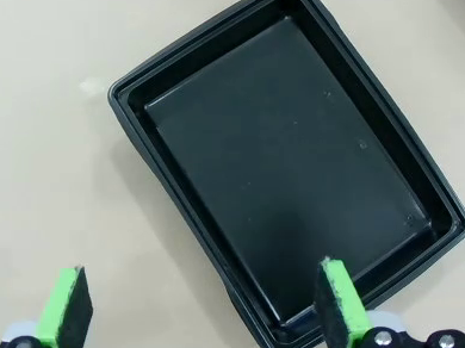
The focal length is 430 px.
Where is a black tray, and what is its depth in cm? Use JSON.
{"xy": [291, 165], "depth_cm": 26.0}
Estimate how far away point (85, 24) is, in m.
0.29
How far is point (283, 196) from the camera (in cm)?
25.7
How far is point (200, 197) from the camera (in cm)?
26.1
